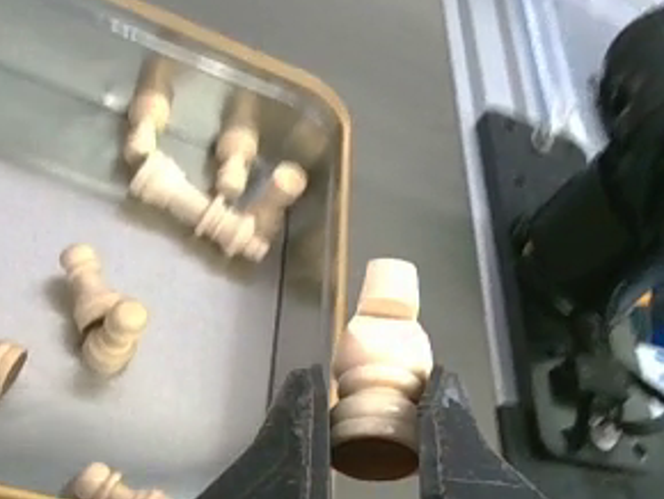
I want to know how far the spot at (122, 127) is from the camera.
About 13.9 inches.
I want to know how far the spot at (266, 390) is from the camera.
About 12.5 inches.
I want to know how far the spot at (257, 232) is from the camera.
About 13.5 inches.
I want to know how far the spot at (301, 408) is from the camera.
About 4.9 inches.
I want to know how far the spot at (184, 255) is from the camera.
About 13.2 inches.
